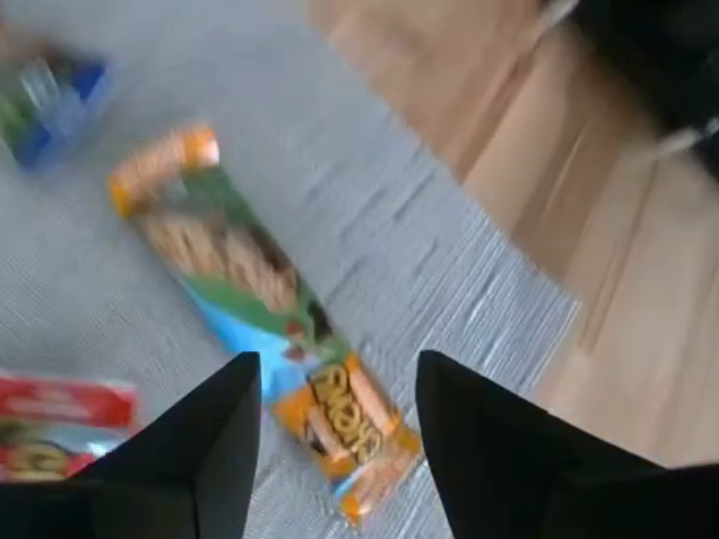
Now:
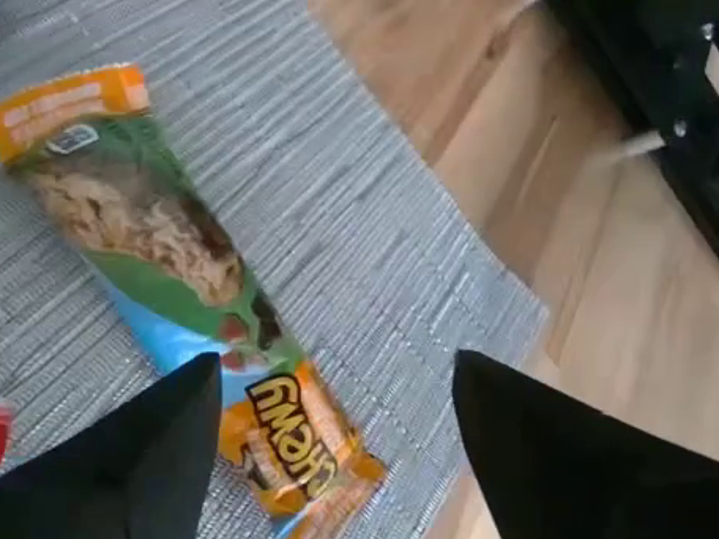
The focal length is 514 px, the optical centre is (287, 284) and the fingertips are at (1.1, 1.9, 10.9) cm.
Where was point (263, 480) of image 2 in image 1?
[323, 448]
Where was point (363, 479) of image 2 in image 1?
[405, 451]
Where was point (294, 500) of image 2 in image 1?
[347, 464]
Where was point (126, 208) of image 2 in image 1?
[209, 238]
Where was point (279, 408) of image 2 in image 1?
[333, 390]
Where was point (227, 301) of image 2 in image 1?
[288, 306]
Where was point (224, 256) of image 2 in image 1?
[284, 271]
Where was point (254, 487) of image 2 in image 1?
[316, 455]
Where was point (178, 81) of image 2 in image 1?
[243, 133]
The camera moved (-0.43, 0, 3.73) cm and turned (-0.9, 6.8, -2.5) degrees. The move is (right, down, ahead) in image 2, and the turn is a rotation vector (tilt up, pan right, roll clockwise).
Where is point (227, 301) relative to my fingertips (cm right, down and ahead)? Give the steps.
In image 1: (288, 306)
Lens distortion: small
Corrected for the turn = (288, 306) rotated by (0.9, -6.8, 2.5) degrees = (226, 297)
Parallax in y = 297 - 301 = -4 px, too small to triangulate
Estimated depth ≈ 11.9 cm
Right of the camera = (x - centre x) * depth / focal length = (227 - 287) * 11.9 / 514 = -1.4 cm
Down from the camera = (y - centre y) * depth / focal length = (301 - 284) * 11.9 / 514 = 0.4 cm
Offset = (right, down, depth) - fingertips = (-1.4, 0.4, 11.9) - (1.1, 1.9, 10.9) = (-2.5, -1.5, 1.0) cm
Between the fingers? maybe
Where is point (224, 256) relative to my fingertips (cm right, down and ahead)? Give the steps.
In image 1: (284, 271)
Lens distortion: small
Corrected for the turn = (284, 271) rotated by (0.9, -6.8, 2.5) degrees = (223, 261)
Parallax in y = 261 - 256 = 5 px, too small to triangulate
Estimated depth ≈ 12.1 cm
Right of the camera = (x - centre x) * depth / focal length = (224 - 287) * 12.1 / 514 = -1.5 cm
Down from the camera = (y - centre y) * depth / focal length = (256 - 284) * 12.1 / 514 = -0.7 cm
Offset = (right, down, depth) - fingertips = (-1.5, -0.7, 12.1) - (1.1, 1.9, 10.9) = (-2.6, -2.6, 1.2) cm
Between the fingers? no
